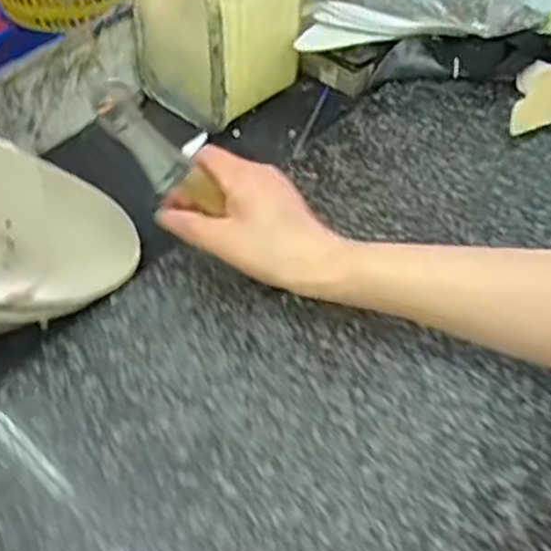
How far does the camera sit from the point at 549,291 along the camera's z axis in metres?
0.408

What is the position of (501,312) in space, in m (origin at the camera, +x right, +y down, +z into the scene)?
(0.129, 0.021, 0.423)

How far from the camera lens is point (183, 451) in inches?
17.79

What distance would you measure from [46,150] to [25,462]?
12.97 inches

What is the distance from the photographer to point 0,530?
1.381 feet

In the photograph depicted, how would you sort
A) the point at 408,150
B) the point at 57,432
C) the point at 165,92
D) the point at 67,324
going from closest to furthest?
1. the point at 57,432
2. the point at 67,324
3. the point at 408,150
4. the point at 165,92

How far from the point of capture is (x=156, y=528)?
42.0 centimetres

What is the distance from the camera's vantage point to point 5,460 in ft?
1.472

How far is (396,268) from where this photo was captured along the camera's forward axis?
44.2 cm

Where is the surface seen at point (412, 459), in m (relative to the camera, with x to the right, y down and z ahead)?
(0.082, 0.111, 0.445)

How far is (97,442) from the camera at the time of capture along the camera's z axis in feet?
1.497

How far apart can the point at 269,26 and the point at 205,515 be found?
1.411 ft

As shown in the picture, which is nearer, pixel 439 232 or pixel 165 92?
pixel 439 232

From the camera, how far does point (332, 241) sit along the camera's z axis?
459 millimetres

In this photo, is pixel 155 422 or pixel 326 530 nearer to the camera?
pixel 326 530

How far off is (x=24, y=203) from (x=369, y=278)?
0.945 feet

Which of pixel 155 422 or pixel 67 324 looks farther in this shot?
pixel 67 324

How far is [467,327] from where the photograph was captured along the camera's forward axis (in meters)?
0.440

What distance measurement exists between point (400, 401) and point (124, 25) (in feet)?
1.403

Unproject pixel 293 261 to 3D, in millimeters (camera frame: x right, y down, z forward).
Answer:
(11, -9, 450)

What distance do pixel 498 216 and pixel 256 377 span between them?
23.2 cm

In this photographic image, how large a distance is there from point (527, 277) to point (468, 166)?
0.703ft

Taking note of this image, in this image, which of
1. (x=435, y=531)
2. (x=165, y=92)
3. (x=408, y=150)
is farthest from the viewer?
(x=165, y=92)
